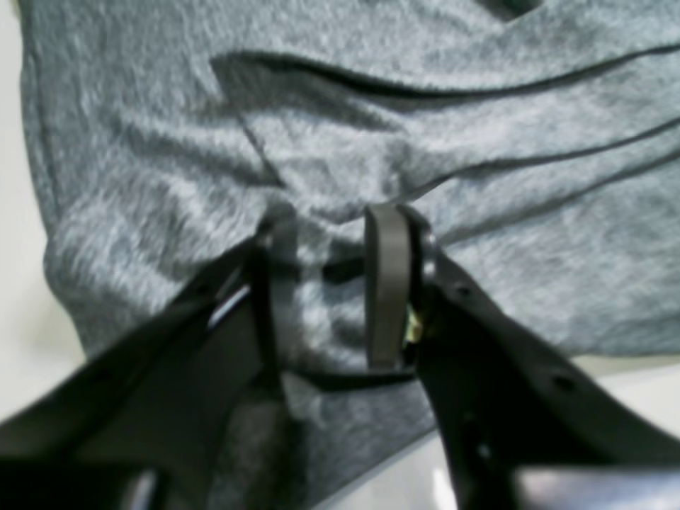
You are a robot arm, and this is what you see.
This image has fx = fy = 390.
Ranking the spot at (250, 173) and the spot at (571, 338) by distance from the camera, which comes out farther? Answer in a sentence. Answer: As for the spot at (250, 173) and the spot at (571, 338), the farther away is the spot at (250, 173).
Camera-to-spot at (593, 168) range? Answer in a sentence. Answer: From the viewpoint of this photo, the spot at (593, 168) is 16.2 cm away.
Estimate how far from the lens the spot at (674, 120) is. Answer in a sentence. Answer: Measured from the camera, the spot at (674, 120) is 16.9 cm away.
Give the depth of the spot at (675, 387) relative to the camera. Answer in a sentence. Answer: Relative to the camera, the spot at (675, 387) sits at a depth of 13.2 cm.
